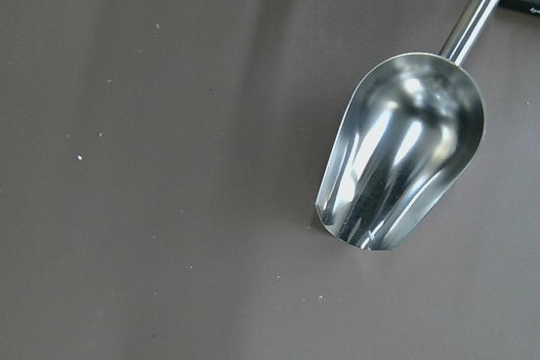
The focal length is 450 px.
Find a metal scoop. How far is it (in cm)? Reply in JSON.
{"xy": [411, 131], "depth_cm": 33.6}
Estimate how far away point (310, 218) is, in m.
0.355
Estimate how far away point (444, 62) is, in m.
0.319
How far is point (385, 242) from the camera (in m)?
0.340
